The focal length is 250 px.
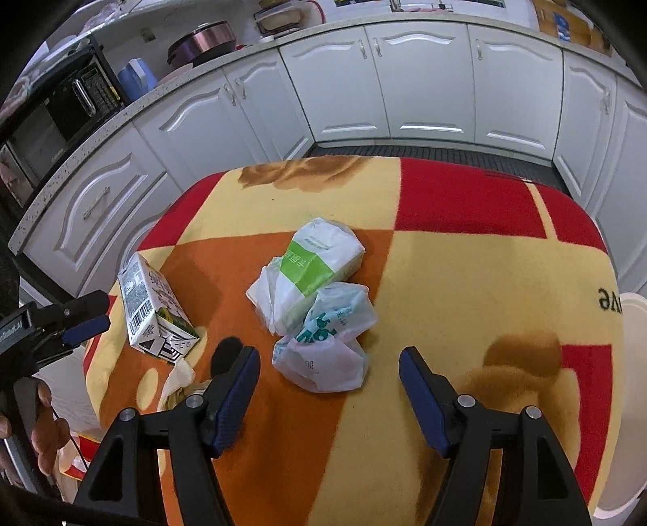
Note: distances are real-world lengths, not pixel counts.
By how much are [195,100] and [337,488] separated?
984mm

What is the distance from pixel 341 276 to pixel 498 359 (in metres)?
0.106

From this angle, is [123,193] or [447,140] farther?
[447,140]

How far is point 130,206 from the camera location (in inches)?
19.85

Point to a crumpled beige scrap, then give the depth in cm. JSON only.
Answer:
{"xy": [180, 384], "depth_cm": 11.8}

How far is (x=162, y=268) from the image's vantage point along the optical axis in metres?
0.251

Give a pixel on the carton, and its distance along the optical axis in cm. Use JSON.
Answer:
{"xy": [156, 312], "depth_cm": 14.0}

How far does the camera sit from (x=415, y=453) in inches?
3.88

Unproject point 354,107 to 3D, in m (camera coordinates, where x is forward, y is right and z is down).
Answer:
(1.045, 0.146, -0.930)

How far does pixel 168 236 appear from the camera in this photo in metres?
0.290

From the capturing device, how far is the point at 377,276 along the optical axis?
0.160 meters

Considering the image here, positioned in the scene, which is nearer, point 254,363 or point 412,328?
point 254,363

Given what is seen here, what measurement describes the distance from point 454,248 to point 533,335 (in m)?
0.079

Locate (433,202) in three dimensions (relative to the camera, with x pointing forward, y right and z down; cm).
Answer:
(18.1, 8.7, -6.9)

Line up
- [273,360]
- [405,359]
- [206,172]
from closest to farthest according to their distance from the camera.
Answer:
[405,359] → [273,360] → [206,172]

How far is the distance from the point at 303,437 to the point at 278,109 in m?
1.286

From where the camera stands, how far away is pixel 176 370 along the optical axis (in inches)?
4.86

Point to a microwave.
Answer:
[53,121]

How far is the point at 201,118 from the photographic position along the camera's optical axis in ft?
2.065

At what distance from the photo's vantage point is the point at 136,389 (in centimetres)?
16.7
